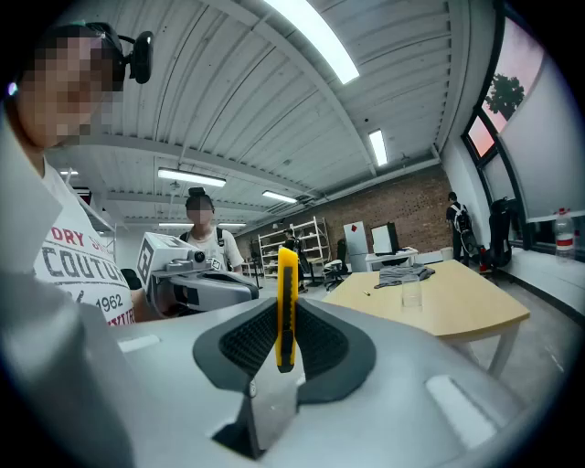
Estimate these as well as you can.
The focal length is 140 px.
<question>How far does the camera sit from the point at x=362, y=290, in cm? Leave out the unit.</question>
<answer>89.2</answer>
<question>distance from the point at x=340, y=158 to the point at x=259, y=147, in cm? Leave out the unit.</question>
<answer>185.4</answer>
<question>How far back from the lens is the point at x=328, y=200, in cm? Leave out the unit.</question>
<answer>467.3</answer>
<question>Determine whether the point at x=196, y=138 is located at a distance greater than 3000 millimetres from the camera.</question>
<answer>No</answer>
